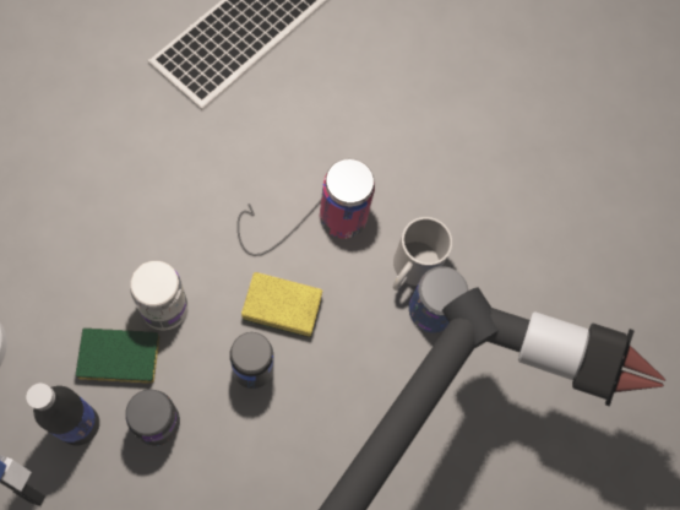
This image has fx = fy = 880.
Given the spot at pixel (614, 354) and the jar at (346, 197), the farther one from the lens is the jar at (346, 197).
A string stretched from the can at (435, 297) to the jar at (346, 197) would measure nineteen centimetres.
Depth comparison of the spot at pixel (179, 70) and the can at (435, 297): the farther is the spot at pixel (179, 70).
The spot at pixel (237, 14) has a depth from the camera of one hundred fifty-two centimetres.
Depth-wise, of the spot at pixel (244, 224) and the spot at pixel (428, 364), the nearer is the spot at pixel (428, 364).
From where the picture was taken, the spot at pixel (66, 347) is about one hundred thirty-two centimetres away.
